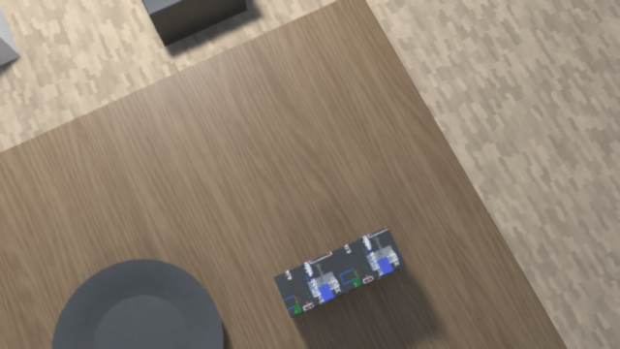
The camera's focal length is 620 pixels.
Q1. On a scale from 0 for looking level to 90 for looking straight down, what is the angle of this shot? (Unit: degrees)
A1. 76

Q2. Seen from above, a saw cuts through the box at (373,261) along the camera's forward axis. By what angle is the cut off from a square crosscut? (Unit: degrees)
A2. 24

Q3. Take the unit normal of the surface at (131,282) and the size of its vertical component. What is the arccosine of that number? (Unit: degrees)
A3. 22

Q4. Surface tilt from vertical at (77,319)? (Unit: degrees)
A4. 66

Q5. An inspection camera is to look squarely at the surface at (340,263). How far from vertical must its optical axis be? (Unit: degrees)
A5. 0

